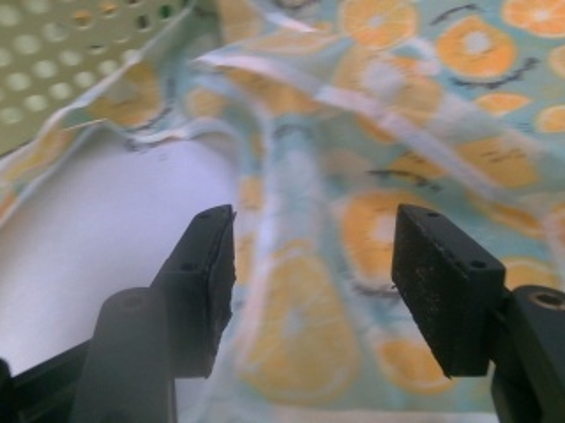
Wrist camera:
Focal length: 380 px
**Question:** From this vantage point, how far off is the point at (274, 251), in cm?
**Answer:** About 16.2cm.

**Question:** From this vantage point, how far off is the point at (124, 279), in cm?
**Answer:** About 17.0cm.

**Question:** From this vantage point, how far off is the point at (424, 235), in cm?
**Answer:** About 8.4cm.

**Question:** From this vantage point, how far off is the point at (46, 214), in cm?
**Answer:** About 19.5cm.

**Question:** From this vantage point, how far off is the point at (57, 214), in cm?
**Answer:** About 19.4cm.

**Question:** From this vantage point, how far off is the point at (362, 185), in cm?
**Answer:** About 18.2cm.

